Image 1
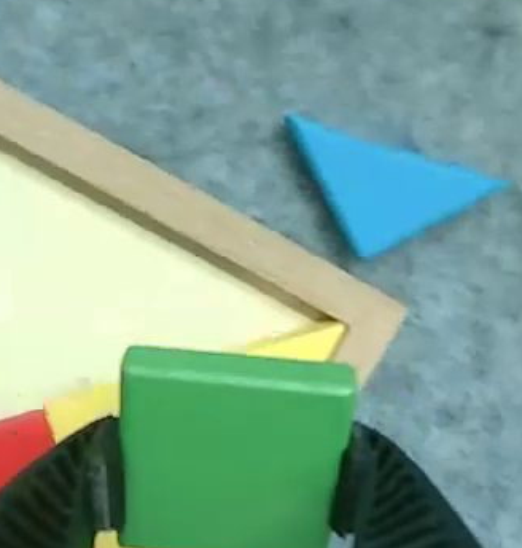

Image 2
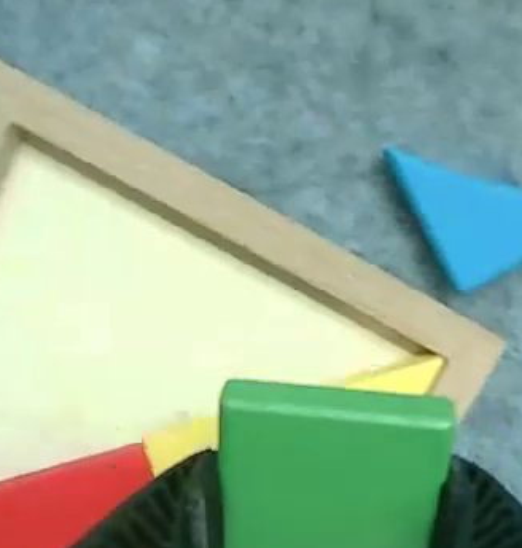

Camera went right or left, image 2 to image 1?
right
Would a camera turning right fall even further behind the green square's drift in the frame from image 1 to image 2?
no
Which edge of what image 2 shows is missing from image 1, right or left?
left
